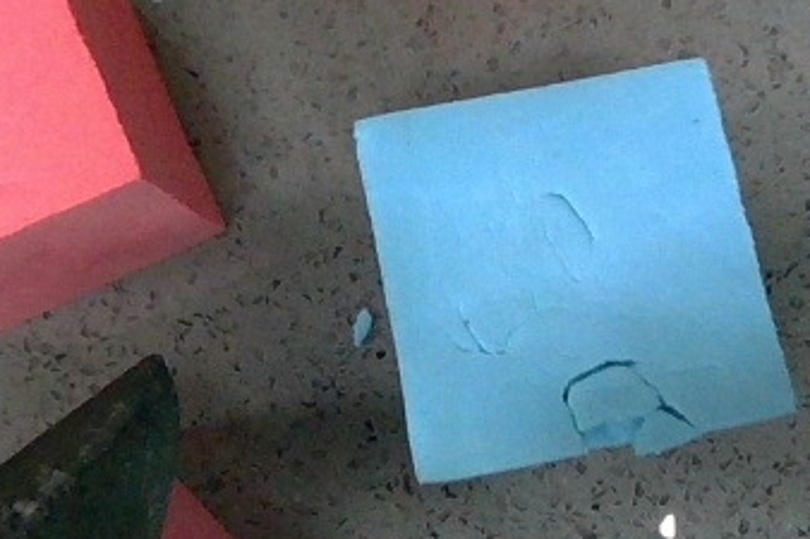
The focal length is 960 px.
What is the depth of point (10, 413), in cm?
19.5
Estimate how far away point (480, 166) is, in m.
0.145
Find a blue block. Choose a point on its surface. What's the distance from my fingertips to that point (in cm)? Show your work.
Where the fingertips would meet: pixel (564, 423), depth ≈ 10.2 cm
Blue block: pixel (581, 305), depth ≈ 14.3 cm
Forward = object depth - fingertip depth = 14.3 - 10.2 = 4.1 cm
Right of the fingertips ≈ 0.6 cm
Down from the fingertips ≈ -0.9 cm
Total distance = √(forward² + right² + down²) = √(4.1² + 0.6² + (-0.9)²) = 4.2 cm
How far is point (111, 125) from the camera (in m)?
0.144
